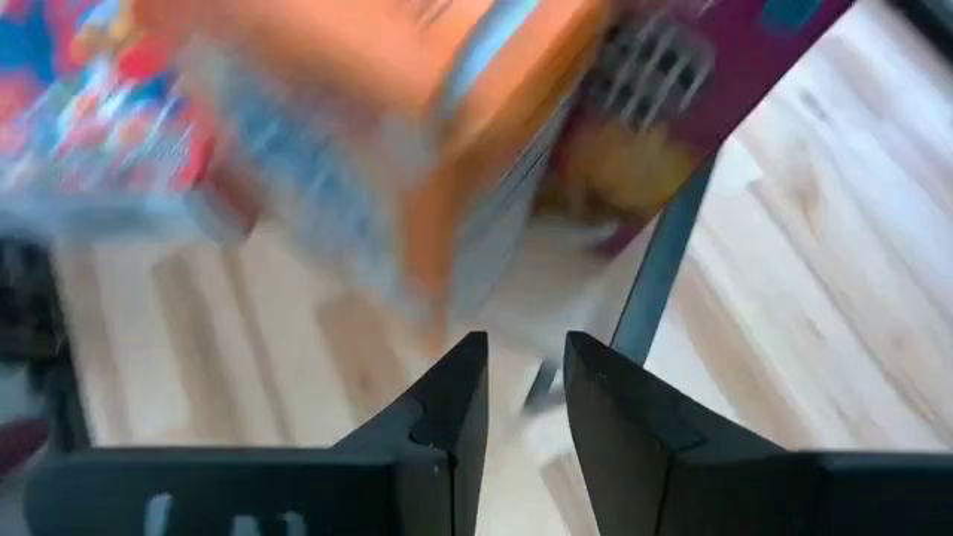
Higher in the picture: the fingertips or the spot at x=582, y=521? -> The fingertips
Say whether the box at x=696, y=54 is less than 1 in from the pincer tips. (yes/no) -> No
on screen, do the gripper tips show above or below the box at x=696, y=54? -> Below
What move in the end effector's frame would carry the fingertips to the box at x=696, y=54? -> Right: 1.2 in, up: 2.5 in, forward: 0.3 in
